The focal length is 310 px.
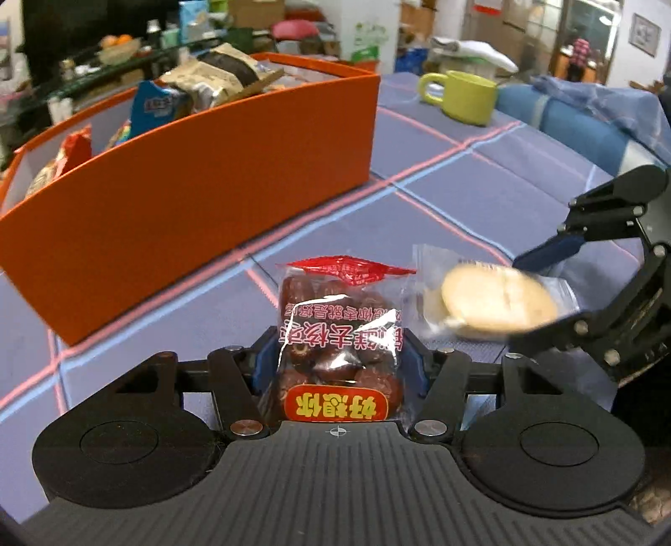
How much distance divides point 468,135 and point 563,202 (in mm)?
176

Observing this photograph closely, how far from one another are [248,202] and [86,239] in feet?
0.36

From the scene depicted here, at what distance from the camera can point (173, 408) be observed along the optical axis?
60 millimetres

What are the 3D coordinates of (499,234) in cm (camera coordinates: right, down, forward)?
(13.7, -2.5, 25.1)

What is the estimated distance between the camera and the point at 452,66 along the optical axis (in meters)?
2.09

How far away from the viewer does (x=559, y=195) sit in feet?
1.04

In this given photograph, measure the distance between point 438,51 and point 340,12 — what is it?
3.288 ft

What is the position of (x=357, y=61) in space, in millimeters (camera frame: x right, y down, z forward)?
(86, -1221, 1624)

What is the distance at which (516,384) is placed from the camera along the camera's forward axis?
0.235 feet

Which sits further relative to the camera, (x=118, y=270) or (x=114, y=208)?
(x=118, y=270)

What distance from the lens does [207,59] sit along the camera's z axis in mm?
204

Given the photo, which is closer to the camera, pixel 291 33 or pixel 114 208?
pixel 114 208

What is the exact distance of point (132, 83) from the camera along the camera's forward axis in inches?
41.20

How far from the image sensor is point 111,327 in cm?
16.4

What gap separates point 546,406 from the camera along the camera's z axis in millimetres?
58

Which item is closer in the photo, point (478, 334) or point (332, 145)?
point (478, 334)

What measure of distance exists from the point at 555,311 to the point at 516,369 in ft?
0.41

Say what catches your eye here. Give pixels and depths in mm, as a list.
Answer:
- date packet [336, 336]: 132 mm
- orange box [189, 177]: 159 mm
